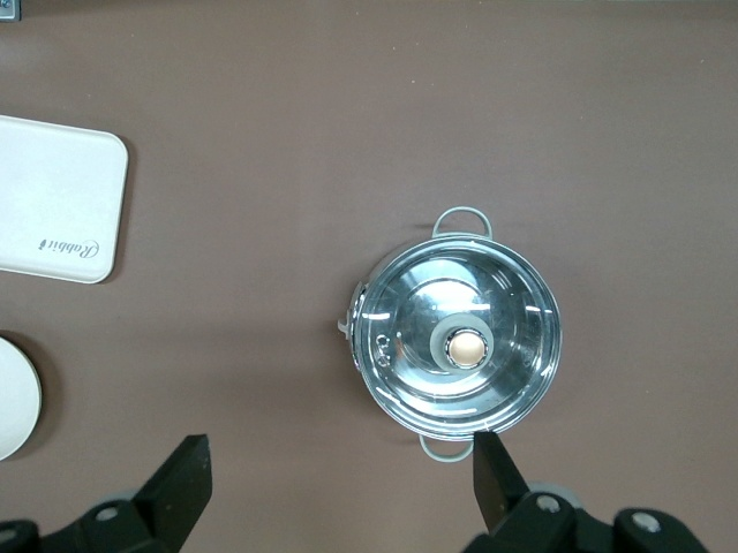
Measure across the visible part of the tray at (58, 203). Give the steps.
True span ~ 22.1 cm
Opposite edges: (45, 276), (66, 126)
Span in pixels = sqrt((66 - 45)**2 + (276 - 126)**2) = 151 px
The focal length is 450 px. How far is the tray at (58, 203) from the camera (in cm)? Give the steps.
Distance = focal length * true span / span in pixels = 450 * 22.1 / 151 = 65.9 cm
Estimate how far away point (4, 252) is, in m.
0.645
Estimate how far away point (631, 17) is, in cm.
63.1
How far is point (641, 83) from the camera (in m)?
0.633
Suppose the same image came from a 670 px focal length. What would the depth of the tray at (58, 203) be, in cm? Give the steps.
Distance = focal length * true span / span in pixels = 670 * 22.1 / 151 = 98.1 cm
